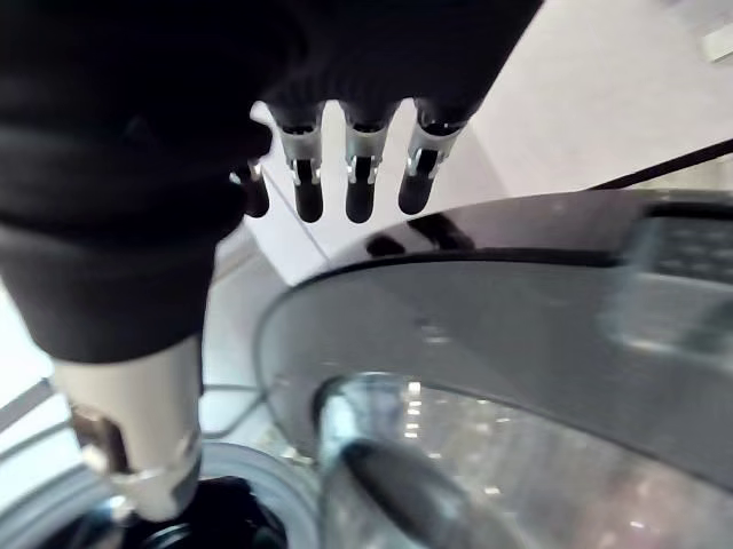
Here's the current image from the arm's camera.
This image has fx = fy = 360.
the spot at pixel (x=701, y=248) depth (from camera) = 0.077 m
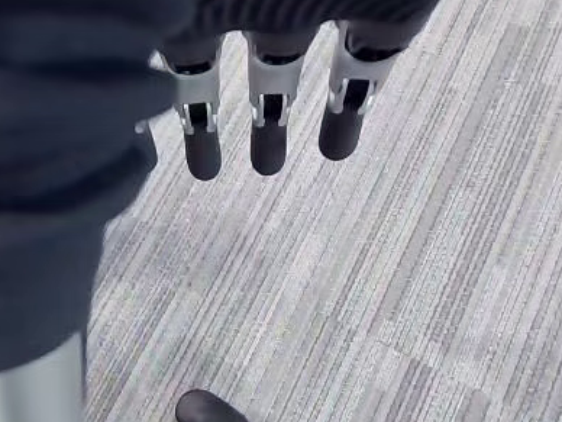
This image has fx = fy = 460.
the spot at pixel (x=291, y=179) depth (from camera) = 0.722 m
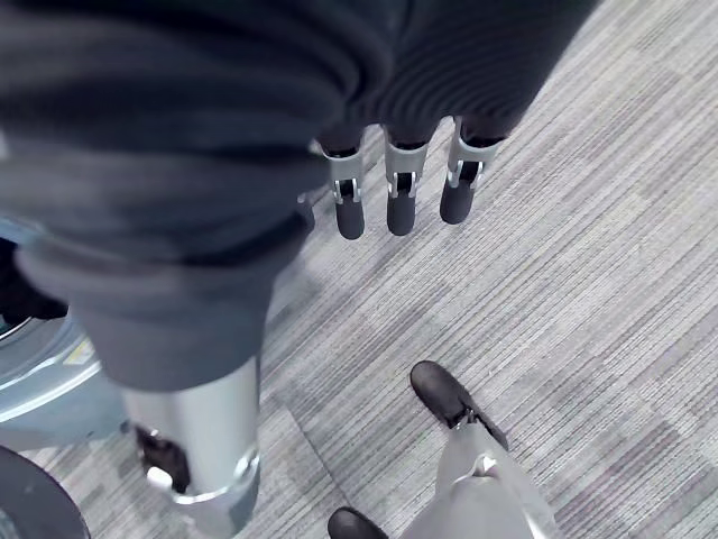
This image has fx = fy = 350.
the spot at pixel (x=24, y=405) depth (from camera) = 0.467 m
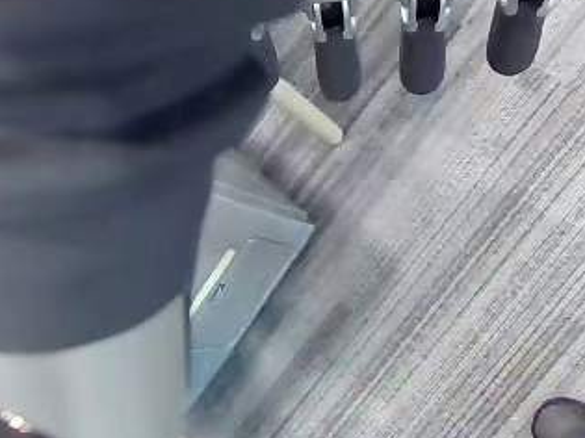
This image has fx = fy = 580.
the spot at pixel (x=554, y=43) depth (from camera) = 0.605 m
